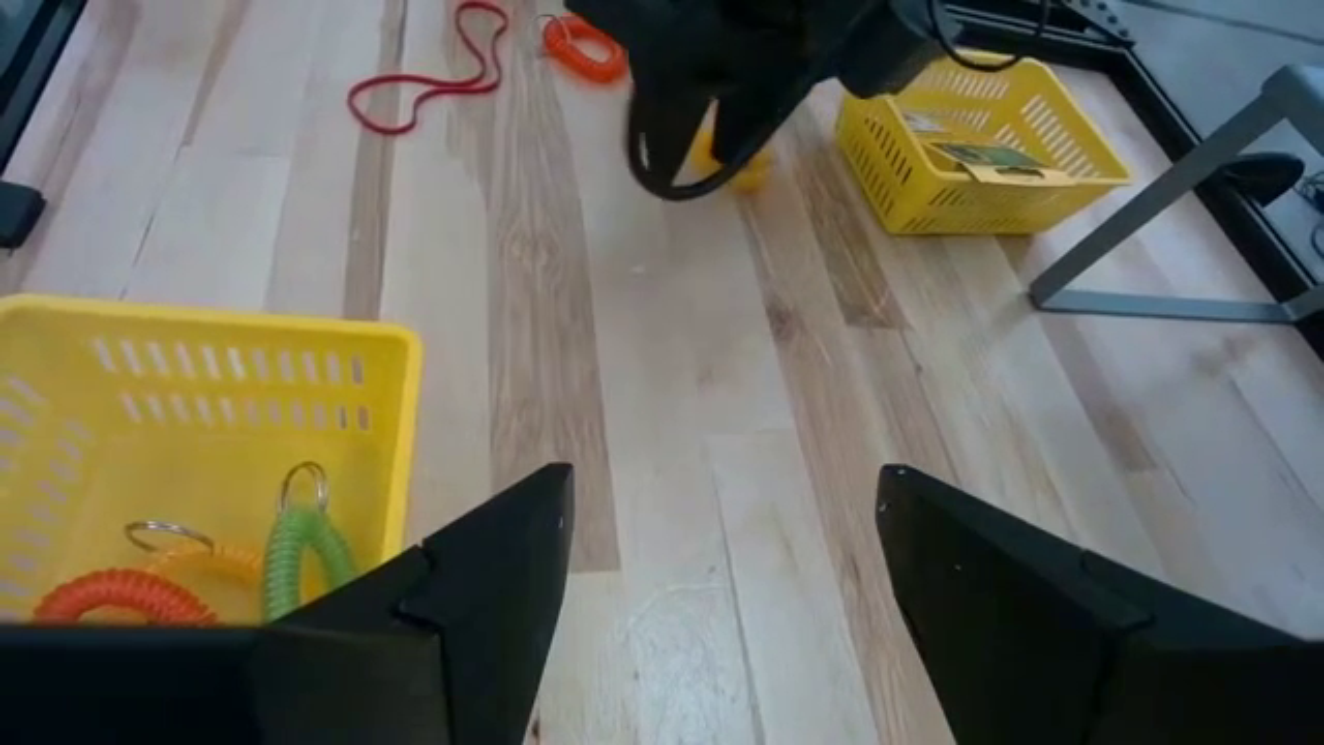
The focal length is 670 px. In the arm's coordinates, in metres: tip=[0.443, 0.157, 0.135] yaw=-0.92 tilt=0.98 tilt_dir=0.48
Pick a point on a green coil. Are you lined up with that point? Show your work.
Green coil: at (284, 561)
Spot straight below the gripper: (589, 667)
Offset right in the image ≈ -0.096 m
Offset up in the image ≈ 0.019 m
Image right, in the arm's axes = (cos(yaw), sin(yaw)) = (cos(-0.92), sin(-0.92)) = (0.606, -0.796)
Image up, in the arm's axes = (-sin(yaw), cos(yaw)) = (0.796, 0.606)
Move = offset right × image right + offset up × image up = -0.096 × (0.606, -0.796) + 0.019 × (0.796, 0.606) = (-0.043, 0.088) m
Target = tip + move = (0.443, 0.157) + (-0.043, 0.088) = (0.400, 0.245) m
Distance to move = √((-0.043)² + 0.088²) = 0.098 m
Lined up (within 0.02 m)? 0.098 ≥ 0.02, so no
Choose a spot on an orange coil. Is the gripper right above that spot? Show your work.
Orange coil: at (125, 597)
Spot straight below the gripper: (589, 667)
Offset right in the image ≈ -0.129 m
Offset up in the image ≈ 0.004 m
Image right, in the arm's axes = (cos(yaw), sin(yaw)) = (cos(-0.92), sin(-0.92)) = (0.606, -0.796)
Image up, in the arm's axes = (-sin(yaw), cos(yaw)) = (0.796, 0.606)
Move = offset right × image right + offset up × image up = -0.129 × (0.606, -0.796) + 0.004 × (0.796, 0.606) = (-0.075, 0.105) m
Target = tip + move = (0.443, 0.157) + (-0.075, 0.105) = (0.368, 0.262) m
Distance to move = √((-0.075)² + 0.105²) = 0.129 m
Lined up (within 0.02 m)? 0.129 ≥ 0.02, so no
